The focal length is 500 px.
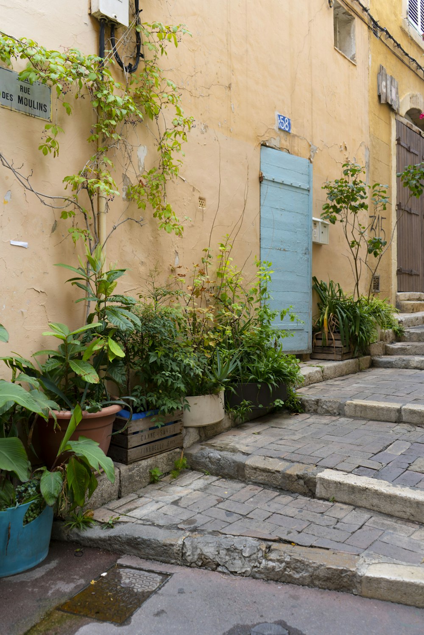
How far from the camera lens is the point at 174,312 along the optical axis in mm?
3945

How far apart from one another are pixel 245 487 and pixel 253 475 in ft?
0.35

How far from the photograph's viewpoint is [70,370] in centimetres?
337

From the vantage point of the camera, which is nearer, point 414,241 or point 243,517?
point 243,517

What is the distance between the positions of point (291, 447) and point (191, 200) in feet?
8.00

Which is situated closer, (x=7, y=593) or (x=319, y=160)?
(x=7, y=593)

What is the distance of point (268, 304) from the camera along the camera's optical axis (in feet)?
18.2

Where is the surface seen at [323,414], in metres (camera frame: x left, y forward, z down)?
(-1.05, 4.75, 0.92)

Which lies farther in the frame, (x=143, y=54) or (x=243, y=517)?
(x=143, y=54)

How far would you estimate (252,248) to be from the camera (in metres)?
5.50

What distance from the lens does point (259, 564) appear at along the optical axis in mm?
2605

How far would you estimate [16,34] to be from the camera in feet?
11.0

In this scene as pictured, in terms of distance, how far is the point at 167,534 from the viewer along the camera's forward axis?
9.30 ft

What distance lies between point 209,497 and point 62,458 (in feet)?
3.27

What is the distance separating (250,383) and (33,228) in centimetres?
222

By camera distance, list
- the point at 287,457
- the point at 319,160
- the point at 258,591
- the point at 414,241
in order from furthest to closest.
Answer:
the point at 414,241
the point at 319,160
the point at 287,457
the point at 258,591

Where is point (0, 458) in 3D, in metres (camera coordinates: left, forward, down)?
(1.06, 2.52, 0.71)

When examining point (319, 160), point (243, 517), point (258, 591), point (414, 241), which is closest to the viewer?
point (258, 591)

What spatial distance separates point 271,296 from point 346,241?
8.02 ft

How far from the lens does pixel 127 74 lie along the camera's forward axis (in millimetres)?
4105

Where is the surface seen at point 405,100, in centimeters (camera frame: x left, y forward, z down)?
(-340, 884, -381)

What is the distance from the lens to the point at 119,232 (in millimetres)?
4082

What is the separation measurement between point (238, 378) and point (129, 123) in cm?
237
